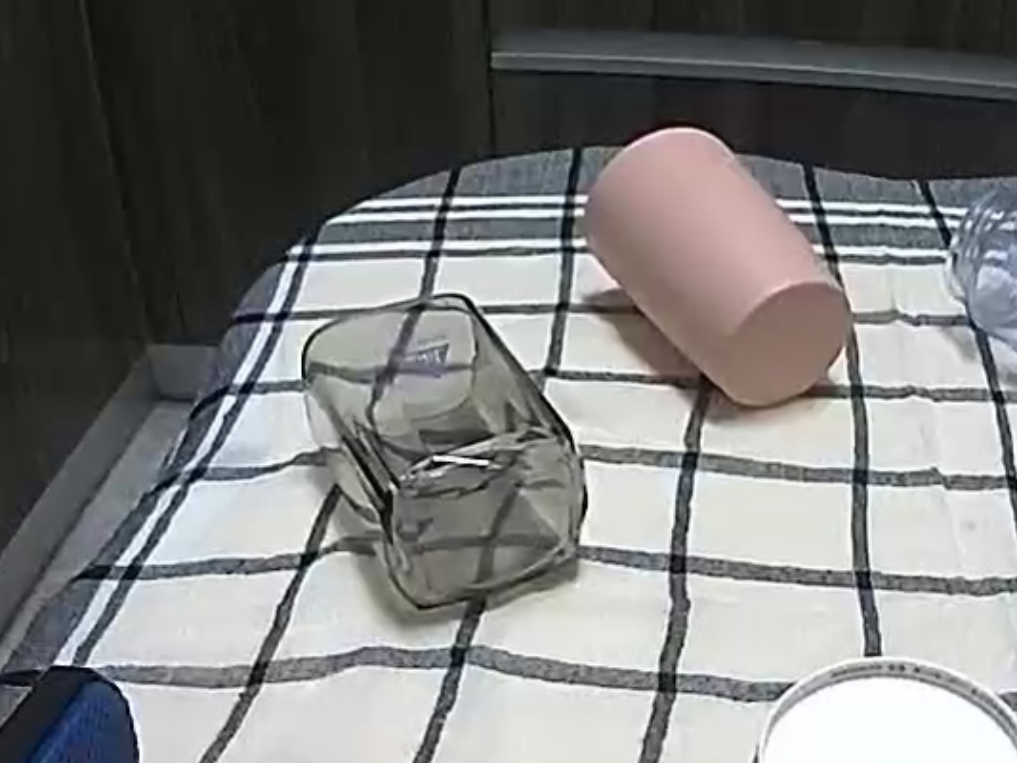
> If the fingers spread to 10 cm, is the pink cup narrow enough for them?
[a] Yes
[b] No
[a]
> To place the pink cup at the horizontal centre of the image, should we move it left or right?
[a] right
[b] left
[b]
